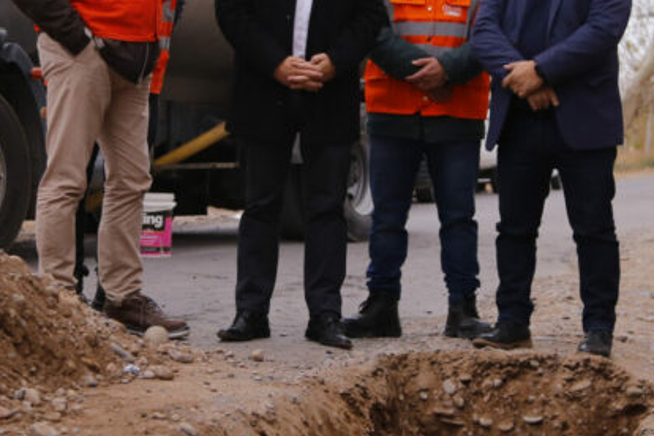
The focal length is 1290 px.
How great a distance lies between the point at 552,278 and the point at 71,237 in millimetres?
4373

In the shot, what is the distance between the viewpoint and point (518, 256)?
5.75 metres

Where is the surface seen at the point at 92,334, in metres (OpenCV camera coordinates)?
(-0.83, 0.41, 4.58)

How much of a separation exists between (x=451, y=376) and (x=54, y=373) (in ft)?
5.70

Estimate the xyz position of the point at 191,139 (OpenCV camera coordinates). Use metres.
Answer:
(-1.05, -0.61, 9.94)

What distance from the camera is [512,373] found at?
5.27 m

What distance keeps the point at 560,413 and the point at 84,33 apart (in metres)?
2.42

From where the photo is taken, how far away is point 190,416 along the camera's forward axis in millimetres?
3987

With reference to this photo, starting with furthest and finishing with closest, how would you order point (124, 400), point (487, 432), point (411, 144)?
1. point (411, 144)
2. point (487, 432)
3. point (124, 400)

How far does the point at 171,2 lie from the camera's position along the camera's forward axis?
584cm

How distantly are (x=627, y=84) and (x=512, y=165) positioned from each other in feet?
121

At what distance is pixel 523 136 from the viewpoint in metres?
5.66

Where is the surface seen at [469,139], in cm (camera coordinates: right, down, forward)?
(67, -37, 603)

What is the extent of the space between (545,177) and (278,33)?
1361mm

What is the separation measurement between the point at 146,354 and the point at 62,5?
147cm

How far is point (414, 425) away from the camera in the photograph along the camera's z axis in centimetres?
512

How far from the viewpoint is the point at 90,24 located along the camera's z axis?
5329 mm

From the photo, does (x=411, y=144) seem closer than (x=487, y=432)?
No

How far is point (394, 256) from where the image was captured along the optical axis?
6.03 meters

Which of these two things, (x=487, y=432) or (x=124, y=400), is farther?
(x=487, y=432)

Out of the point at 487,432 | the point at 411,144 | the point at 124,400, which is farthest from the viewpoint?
the point at 411,144

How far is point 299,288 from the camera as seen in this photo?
7988 mm
